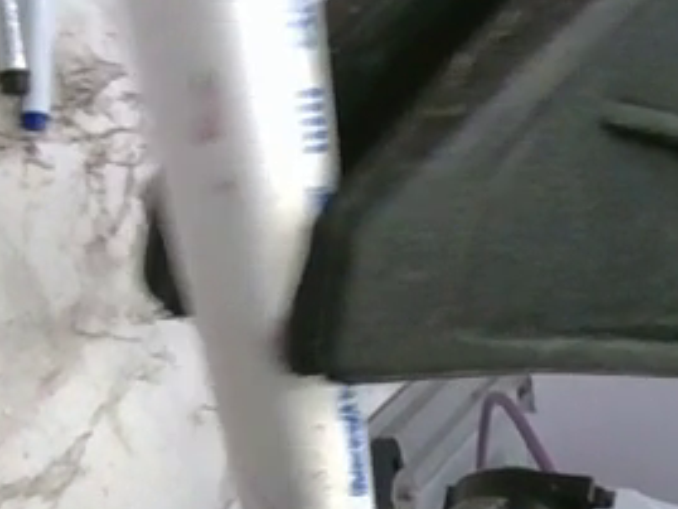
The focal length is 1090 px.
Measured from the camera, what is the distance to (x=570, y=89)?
0.095m

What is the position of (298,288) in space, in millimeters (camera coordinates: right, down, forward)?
(-3, 3, 81)

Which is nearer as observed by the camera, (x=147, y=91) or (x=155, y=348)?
(x=147, y=91)

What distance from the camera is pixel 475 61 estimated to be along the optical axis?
0.091 meters

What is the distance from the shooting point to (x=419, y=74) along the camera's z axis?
0.102 meters

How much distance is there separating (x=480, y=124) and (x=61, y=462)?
344 millimetres

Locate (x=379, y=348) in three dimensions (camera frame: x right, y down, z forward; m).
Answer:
(0.003, 0.007, 0.083)

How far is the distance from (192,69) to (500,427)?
0.695 m

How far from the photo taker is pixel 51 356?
40.2 cm

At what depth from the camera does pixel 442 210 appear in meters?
0.085

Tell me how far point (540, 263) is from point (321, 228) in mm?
26

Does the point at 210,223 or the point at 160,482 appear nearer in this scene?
the point at 210,223

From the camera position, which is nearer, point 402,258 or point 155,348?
point 402,258

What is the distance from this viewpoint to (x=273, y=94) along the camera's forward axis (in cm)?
7.3

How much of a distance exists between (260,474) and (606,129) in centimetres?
4.4

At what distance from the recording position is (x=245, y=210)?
76 millimetres

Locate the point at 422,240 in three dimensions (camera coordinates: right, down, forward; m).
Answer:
(0.006, -0.001, 0.084)

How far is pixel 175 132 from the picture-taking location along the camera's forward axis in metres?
0.074

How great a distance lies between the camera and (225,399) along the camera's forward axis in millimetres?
87

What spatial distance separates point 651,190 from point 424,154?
34 millimetres
